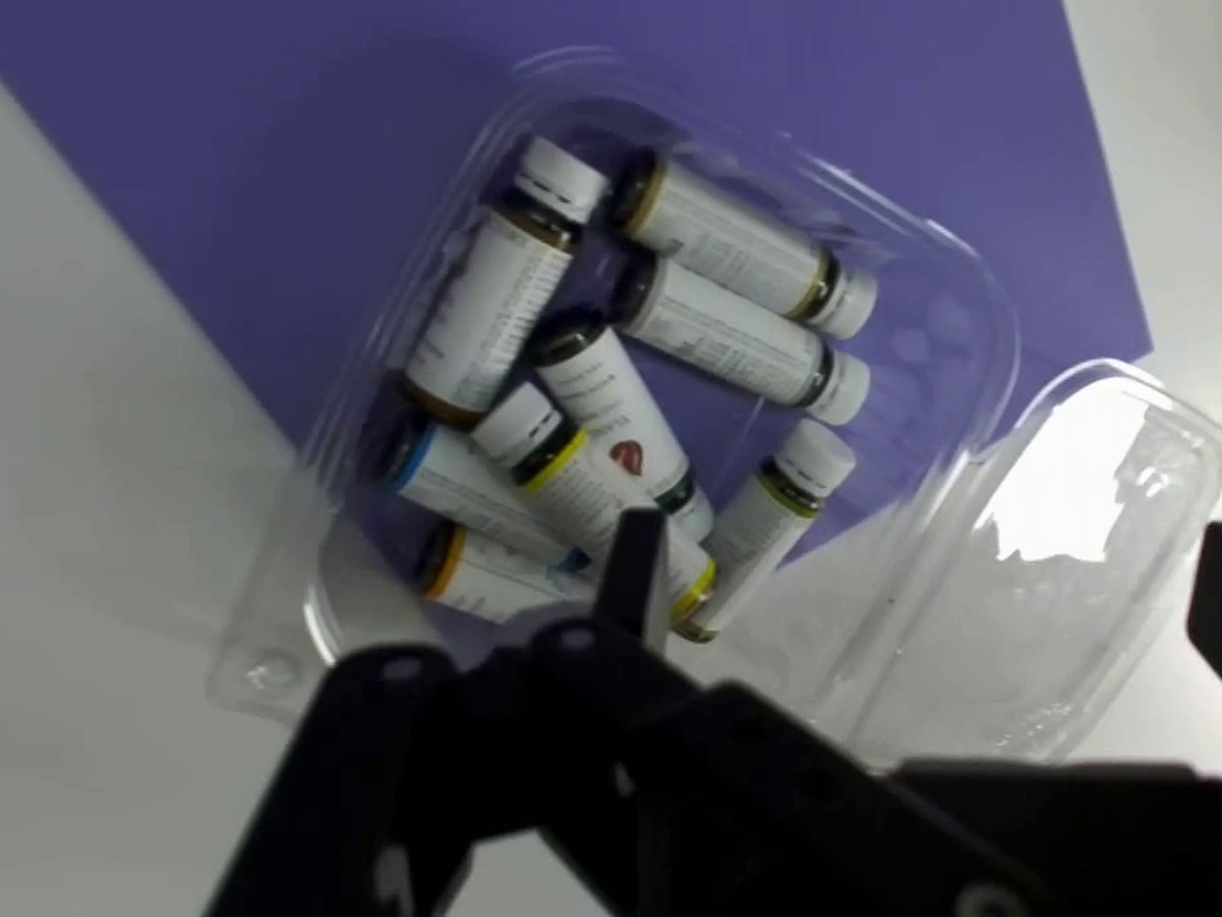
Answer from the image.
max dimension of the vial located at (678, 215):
82 mm
